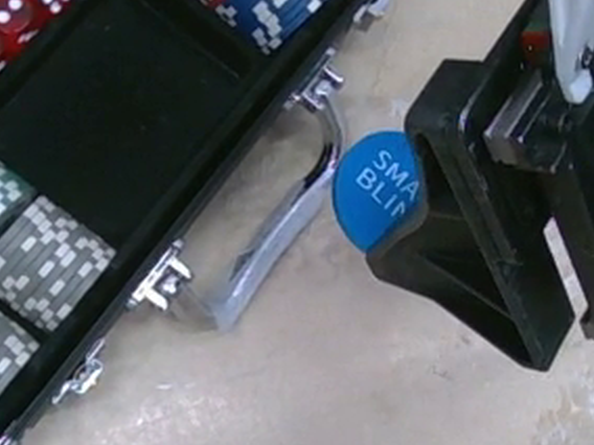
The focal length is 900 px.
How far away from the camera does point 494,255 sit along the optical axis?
0.761 feet

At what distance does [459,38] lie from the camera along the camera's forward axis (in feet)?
1.428

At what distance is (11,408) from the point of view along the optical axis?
304 millimetres

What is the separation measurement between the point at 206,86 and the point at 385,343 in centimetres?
13.3

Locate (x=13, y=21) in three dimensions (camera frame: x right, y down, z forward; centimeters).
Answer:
(-10.7, -7.5, 35.2)

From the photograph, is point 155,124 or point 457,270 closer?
point 457,270

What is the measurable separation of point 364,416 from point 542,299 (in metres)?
0.145

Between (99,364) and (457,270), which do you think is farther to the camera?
(99,364)

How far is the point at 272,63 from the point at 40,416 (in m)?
0.160

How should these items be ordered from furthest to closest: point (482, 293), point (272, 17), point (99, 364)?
1. point (272, 17)
2. point (99, 364)
3. point (482, 293)

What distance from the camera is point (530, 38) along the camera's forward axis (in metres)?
0.205

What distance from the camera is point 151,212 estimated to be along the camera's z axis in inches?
13.09

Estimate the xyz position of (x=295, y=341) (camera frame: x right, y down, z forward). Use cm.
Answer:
(0.0, 5.1, 37.5)

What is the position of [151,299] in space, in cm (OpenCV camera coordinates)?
(-5.4, 2.9, 33.2)

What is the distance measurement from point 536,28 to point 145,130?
20.5 centimetres

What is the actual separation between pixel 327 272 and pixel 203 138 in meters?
0.076

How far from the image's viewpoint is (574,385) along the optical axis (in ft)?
1.321

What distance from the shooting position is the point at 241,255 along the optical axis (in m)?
0.369

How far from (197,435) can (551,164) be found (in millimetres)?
206

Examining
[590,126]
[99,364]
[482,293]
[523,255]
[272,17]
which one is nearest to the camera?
[590,126]

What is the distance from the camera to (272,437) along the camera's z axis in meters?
0.362

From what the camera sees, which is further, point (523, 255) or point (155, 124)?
point (155, 124)

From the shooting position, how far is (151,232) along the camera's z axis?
332 mm
